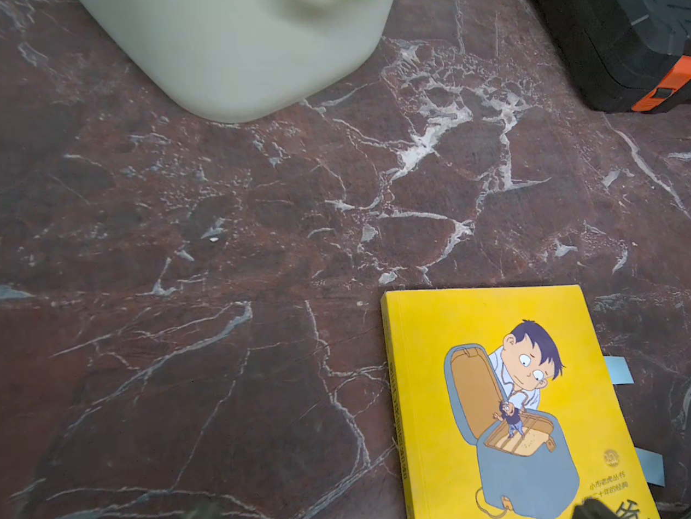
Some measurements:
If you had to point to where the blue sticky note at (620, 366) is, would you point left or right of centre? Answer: right
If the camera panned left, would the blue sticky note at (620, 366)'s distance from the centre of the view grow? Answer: yes
